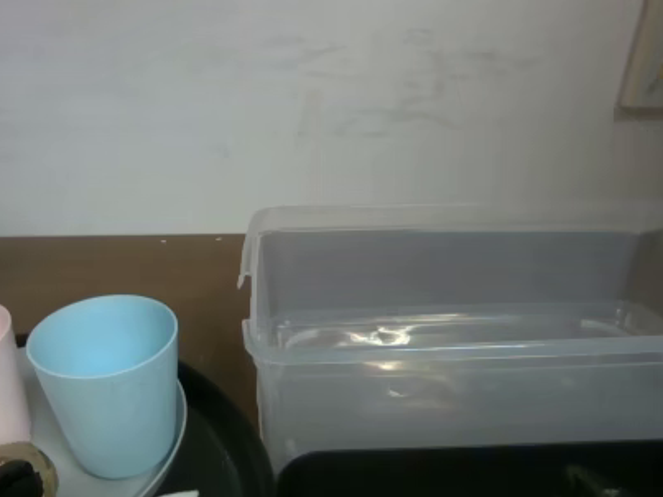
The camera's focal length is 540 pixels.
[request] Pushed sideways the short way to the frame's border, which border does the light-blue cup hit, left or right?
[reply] left
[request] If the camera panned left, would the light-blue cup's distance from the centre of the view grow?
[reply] no
